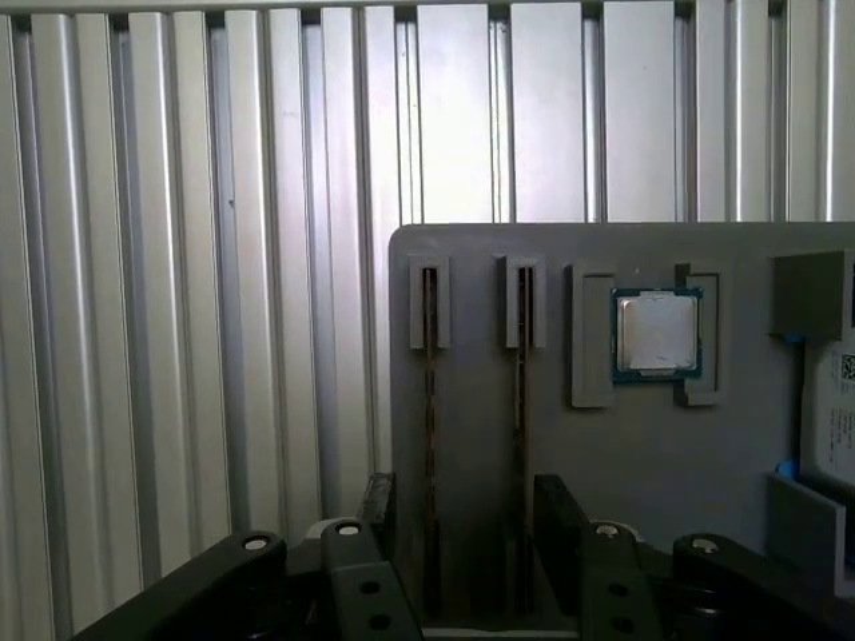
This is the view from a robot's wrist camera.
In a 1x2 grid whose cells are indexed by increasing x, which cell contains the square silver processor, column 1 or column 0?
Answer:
Column 1
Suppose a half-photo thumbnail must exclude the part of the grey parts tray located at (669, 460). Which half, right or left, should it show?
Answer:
Left
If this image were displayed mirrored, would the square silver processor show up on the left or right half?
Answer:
Left
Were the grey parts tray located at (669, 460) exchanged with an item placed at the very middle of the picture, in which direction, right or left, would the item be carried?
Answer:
Right
